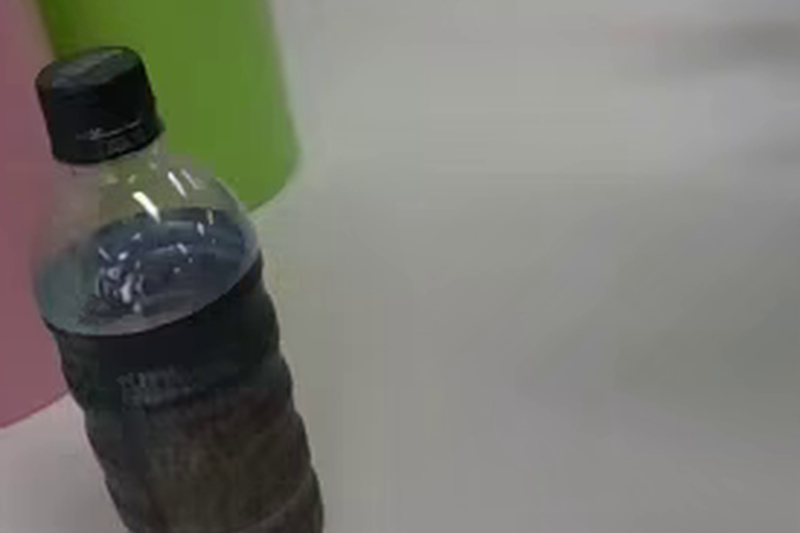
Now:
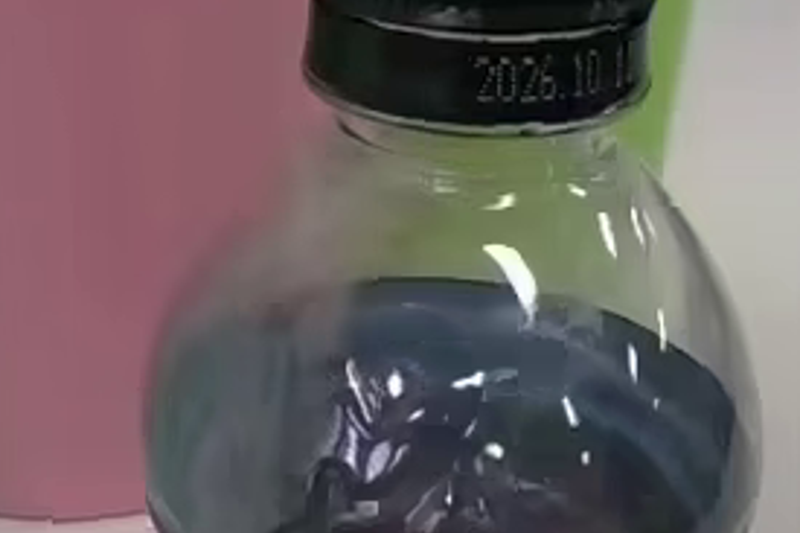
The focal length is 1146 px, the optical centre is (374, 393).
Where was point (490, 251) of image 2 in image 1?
[136, 197]
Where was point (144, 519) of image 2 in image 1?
[37, 412]
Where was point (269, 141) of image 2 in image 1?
[41, 178]
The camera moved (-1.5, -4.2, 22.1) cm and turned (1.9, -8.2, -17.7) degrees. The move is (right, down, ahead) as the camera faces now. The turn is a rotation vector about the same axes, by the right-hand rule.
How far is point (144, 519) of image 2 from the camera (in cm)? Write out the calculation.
Same point in image 1: (37, 412)
Lens distortion: small
With the camera's turn undone = (37, 412) rotated by (-1.9, 8.2, 17.7) degrees = (211, 373)
Disparity in y = 373 − 519 = -146 px
Pixels from centre = 373 − 393 = -20 px
Depth = (focal length × move down − pixels from centre × move ahead) ÷ disparity = (1146 × (-4.2) − (-20) × 22.1) ÷ (-146) = (-4813.2 − (-442)) ÷ (-146) = -4371.2 ÷ (-146) = 29.9 cm
